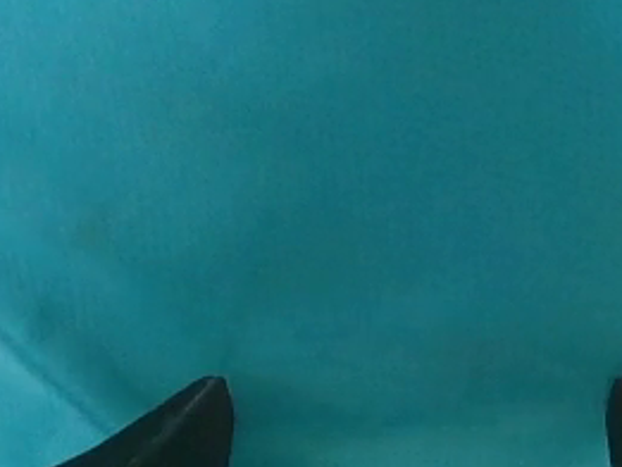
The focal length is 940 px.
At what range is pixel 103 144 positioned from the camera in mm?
140

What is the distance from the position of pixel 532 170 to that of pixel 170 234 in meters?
0.055

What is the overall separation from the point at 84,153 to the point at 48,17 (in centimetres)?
2.0

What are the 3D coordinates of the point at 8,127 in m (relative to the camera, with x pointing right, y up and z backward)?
(-0.043, 0.015, -0.141)

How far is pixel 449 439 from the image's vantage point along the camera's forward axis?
0.152 meters

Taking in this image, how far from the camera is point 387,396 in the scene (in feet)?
0.493

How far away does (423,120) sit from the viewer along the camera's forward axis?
0.131 meters

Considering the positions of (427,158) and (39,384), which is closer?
(427,158)

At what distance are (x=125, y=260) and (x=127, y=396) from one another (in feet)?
0.083

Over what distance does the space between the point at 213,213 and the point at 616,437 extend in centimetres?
6.9

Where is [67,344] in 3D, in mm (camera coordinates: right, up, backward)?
(-39, -18, -156)

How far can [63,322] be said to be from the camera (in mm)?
154

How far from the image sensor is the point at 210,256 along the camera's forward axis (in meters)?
0.145

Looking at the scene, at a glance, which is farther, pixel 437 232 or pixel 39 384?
pixel 39 384

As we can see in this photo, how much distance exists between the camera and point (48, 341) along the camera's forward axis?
155 mm

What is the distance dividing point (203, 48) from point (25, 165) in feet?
0.110

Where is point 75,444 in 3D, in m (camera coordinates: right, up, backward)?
(-0.040, -0.036, -0.163)

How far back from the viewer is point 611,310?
138 millimetres

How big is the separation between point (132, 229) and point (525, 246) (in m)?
0.059

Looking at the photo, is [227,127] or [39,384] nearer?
[227,127]

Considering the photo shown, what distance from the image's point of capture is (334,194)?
0.138 meters
